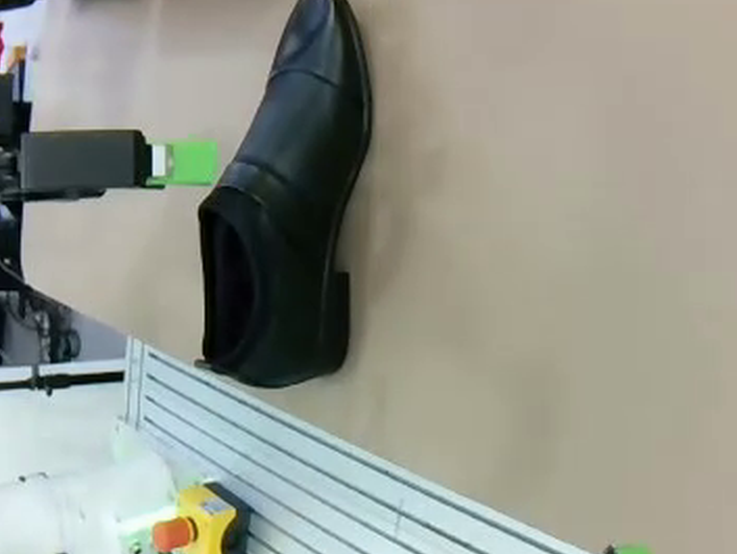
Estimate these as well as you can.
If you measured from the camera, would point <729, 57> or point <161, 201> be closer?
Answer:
point <729, 57>
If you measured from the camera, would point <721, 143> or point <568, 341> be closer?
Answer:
point <721, 143>
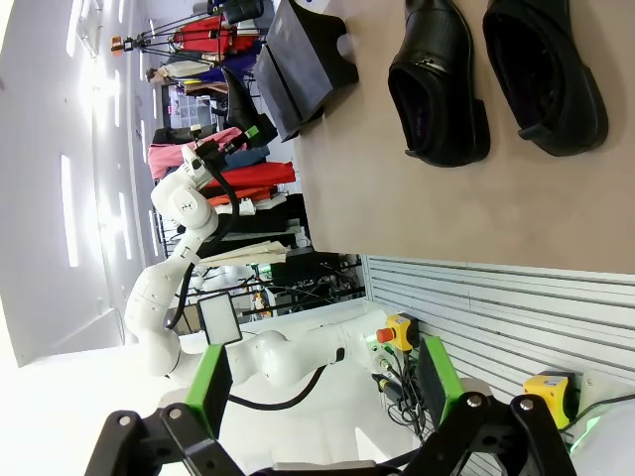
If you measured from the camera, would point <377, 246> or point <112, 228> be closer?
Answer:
point <377, 246>
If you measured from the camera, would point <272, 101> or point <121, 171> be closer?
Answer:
point <272, 101>
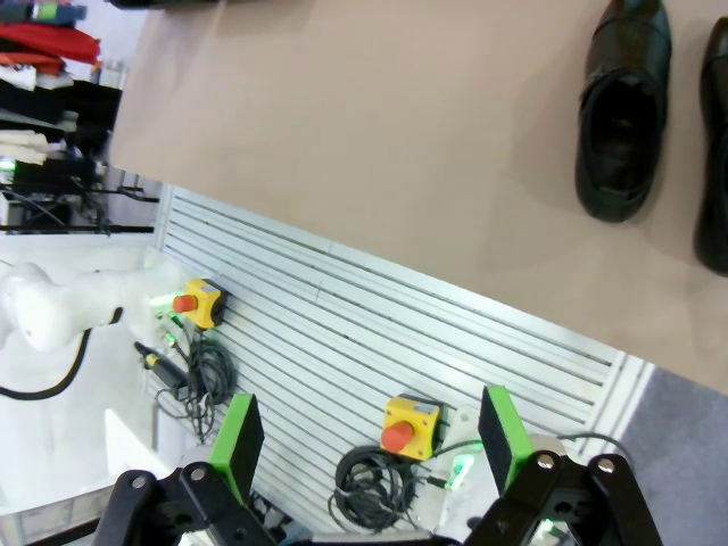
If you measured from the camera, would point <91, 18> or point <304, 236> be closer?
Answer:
point <304, 236>
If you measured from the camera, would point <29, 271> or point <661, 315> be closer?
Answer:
point <661, 315>
